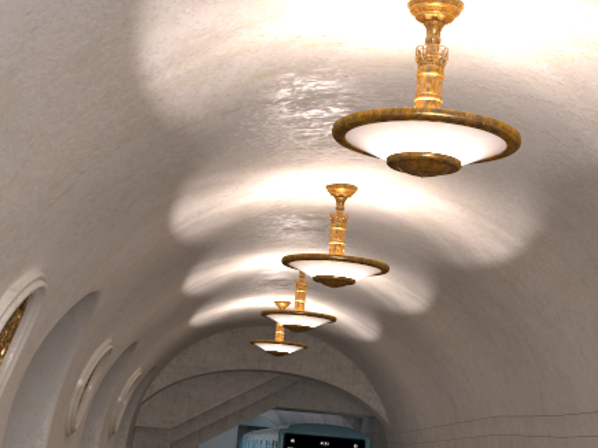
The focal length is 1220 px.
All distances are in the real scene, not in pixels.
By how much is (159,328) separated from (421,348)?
3.99 metres

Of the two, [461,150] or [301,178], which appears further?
[301,178]

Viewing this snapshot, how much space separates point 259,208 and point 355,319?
853 centimetres

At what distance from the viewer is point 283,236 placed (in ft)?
46.5

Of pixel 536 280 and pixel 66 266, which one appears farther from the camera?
pixel 536 280

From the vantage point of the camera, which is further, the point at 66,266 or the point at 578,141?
the point at 66,266

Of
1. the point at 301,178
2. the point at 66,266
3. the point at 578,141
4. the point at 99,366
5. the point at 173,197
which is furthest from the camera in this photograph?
the point at 99,366

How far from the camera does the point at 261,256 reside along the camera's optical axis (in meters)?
15.6

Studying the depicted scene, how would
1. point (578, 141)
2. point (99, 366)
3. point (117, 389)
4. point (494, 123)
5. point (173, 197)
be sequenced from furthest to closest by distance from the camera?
point (117, 389) → point (99, 366) → point (173, 197) → point (578, 141) → point (494, 123)

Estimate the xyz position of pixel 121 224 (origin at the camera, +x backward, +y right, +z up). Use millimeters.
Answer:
(-9787, -1428, -2)

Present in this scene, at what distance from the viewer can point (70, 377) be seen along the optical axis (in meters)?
13.0

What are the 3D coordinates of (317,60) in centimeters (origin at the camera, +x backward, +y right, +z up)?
(-760, 11, 101)

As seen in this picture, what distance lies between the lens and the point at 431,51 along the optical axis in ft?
21.7

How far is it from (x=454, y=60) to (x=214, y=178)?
125 inches

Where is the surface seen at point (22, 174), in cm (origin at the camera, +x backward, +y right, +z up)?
(-663, -150, 27)

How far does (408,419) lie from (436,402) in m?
3.43

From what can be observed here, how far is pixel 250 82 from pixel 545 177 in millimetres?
2643

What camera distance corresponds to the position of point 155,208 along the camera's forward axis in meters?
10.2

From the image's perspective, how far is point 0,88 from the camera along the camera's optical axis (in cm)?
539

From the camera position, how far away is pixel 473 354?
15647 mm

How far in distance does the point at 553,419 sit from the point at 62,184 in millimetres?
7581

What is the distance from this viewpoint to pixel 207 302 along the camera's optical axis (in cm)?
1894

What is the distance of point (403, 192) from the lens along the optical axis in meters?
11.3
